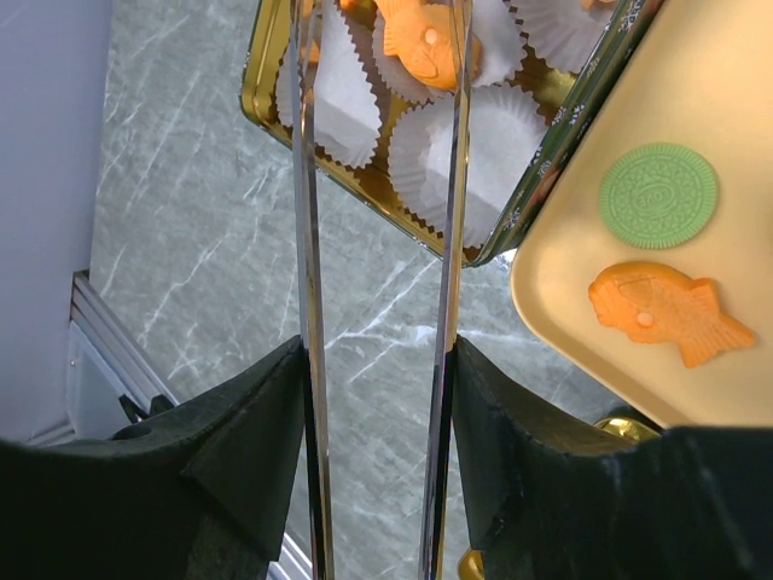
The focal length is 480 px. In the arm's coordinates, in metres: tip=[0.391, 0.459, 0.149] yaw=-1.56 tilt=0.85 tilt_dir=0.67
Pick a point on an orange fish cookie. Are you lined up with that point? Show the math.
Orange fish cookie: at (647, 301)
Spot straight below the gripper: (516, 281)
Error right in the image ≈ 0.061 m
Error up in the image ≈ 0.000 m
Image right, in the arm's axes = (cos(yaw), sin(yaw)) = (cos(-1.56), sin(-1.56)) = (0.011, -1.000)
Image up, in the arm's axes = (-sin(yaw), cos(yaw)) = (1.000, 0.011)
Move = error right × image right + error up × image up = 0.061 × (0.011, -1.000) + 0.000 × (1.000, 0.011) = (0.001, -0.061) m
New position = tip + move = (0.391, 0.459) + (0.001, -0.061) = (0.392, 0.398) m
Length of the move = √(0.001² + (-0.061)²) = 0.061 m
Lined up (within 0.02 m)? 0.061 ≥ 0.02, so no
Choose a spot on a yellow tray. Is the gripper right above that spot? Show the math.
Yellow tray: at (693, 87)
Spot straight below the gripper: (516, 281)
Error right in the image ≈ 0.066 m
Error up in the image ≈ 0.086 m
Image right, in the arm's axes = (cos(yaw), sin(yaw)) = (cos(-1.56), sin(-1.56)) = (0.011, -1.000)
Image up, in the arm's axes = (-sin(yaw), cos(yaw)) = (1.000, 0.011)
Move = error right × image right + error up × image up = 0.066 × (0.011, -1.000) + 0.086 × (1.000, 0.011) = (0.087, -0.065) m
New position = tip + move = (0.391, 0.459) + (0.087, -0.065) = (0.478, 0.394) m
Length of the move = √(0.087² + (-0.065)²) = 0.109 m
Lined up (within 0.02 m)? 0.109 ≥ 0.02, so no
